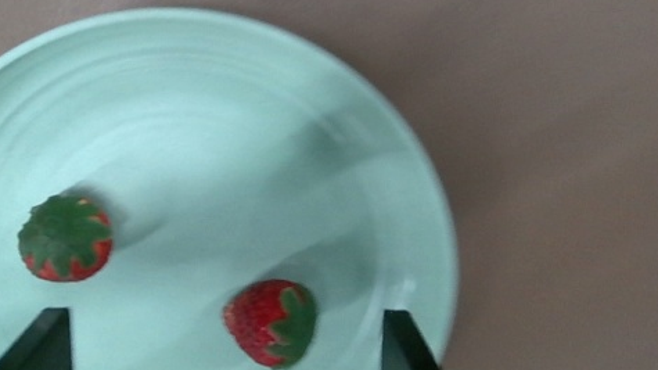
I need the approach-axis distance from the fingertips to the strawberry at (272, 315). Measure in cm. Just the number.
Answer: 2.7
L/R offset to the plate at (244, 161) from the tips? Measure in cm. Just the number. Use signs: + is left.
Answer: -0.4
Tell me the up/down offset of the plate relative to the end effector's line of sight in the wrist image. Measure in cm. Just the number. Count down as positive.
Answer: -4.4
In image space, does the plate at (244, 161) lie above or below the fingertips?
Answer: above
